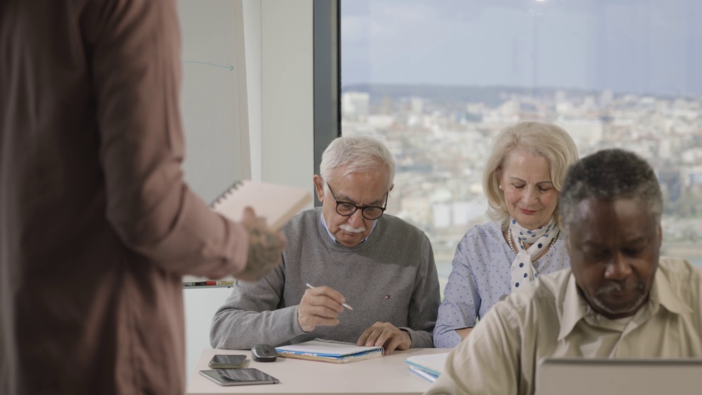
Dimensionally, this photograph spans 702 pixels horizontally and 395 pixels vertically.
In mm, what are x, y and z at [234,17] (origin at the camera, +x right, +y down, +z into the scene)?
(-507, -781, 3020)

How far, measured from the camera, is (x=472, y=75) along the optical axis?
147 inches

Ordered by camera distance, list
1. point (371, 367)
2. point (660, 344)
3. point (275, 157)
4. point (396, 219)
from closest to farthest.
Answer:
point (660, 344) < point (371, 367) < point (396, 219) < point (275, 157)

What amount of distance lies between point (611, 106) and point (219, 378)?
277cm

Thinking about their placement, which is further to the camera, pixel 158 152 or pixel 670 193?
pixel 670 193

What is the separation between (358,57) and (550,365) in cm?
280

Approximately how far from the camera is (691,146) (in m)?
3.89

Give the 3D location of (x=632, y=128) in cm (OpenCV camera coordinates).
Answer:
(156, -38, 384)

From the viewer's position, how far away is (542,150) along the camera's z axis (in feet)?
8.45

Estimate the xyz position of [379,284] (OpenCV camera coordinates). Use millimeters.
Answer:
(107, 328, 2619)

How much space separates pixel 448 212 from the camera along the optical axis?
3.74 metres

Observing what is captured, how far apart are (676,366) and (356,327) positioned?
5.16ft

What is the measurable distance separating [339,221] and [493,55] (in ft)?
5.35

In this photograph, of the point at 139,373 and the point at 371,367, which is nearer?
the point at 139,373

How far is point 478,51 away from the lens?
372cm

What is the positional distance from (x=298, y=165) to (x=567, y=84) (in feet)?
5.00

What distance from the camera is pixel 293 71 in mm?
3633

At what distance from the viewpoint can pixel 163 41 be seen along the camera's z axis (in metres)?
1.00

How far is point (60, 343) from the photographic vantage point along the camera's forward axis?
39.2 inches

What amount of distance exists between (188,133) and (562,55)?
2.08 meters

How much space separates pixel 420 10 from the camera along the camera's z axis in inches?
146

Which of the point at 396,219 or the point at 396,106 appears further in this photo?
the point at 396,106

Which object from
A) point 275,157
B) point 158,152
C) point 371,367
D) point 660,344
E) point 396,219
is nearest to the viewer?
point 158,152
